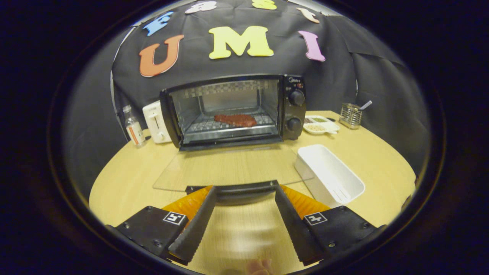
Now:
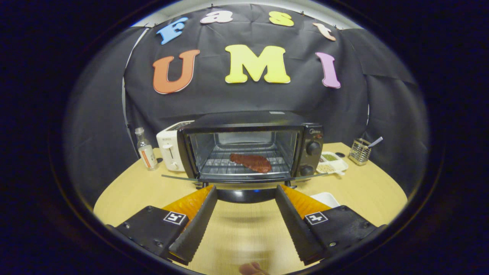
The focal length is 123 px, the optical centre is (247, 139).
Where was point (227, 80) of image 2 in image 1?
[210, 56]
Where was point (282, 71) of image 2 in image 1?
[265, 45]
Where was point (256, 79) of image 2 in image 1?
[239, 54]
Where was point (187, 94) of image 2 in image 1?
[173, 74]
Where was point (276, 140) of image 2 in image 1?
[261, 103]
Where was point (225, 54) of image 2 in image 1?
[208, 36]
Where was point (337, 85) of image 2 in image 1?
[322, 59]
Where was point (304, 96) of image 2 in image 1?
[288, 67]
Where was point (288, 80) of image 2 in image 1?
[271, 53]
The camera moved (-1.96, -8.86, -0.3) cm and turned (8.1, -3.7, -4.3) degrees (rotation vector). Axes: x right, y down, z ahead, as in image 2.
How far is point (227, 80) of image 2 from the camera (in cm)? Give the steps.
In image 1: (210, 56)
Lens distortion: too large to triangulate
Estimated depth ≈ 55.0 cm
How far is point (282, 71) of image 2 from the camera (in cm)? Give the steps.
In image 1: (265, 45)
Lens distortion: too large to triangulate
Estimated depth ≈ 55.1 cm
